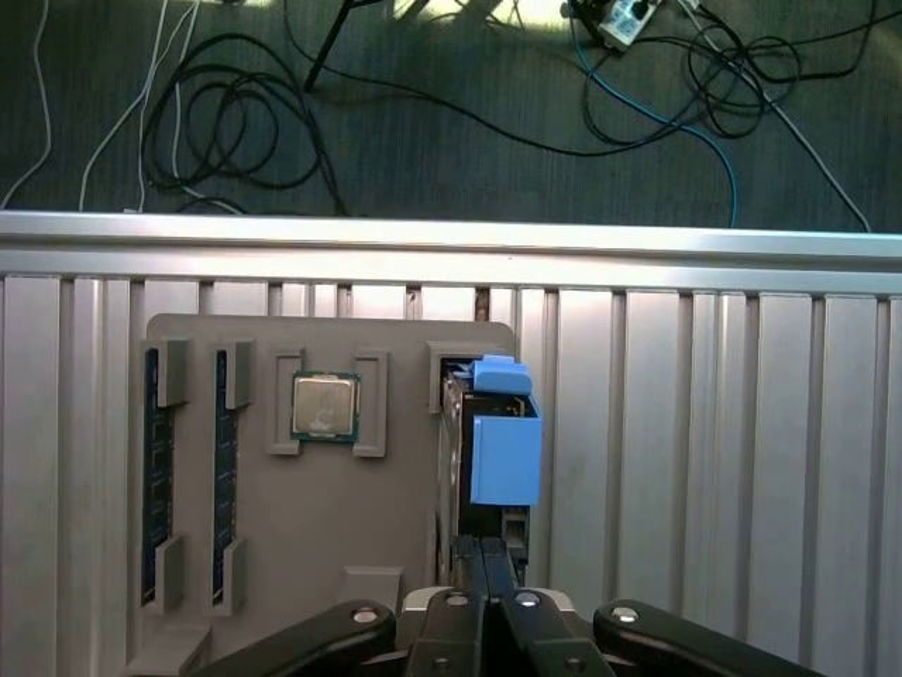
### To get the disk seen at 506,457 over to the processor chip seen at 326,406, would it have to go right or left in the image?
left

### Is the processor chip seen at 326,406 less wide than 1.9 centimeters? (yes/no)
no

### If the processor chip seen at 326,406 is the reference, is the disk seen at 506,457 closer to the camera or farther away?
closer

### In the wrist camera image, does the disk seen at 506,457 need to be moved right or left to be at the grey holder tray seen at 283,566?
left

### Can you tell whether the grey holder tray seen at 283,566 is farther from the camera or closer to it than the disk seen at 506,457?
farther

### Compared to the grey holder tray seen at 283,566, is the disk seen at 506,457 down or up on screen?
up

### To get to the grey holder tray seen at 283,566, what vertical direction in the photo does the processor chip seen at 326,406 need to move in?
down

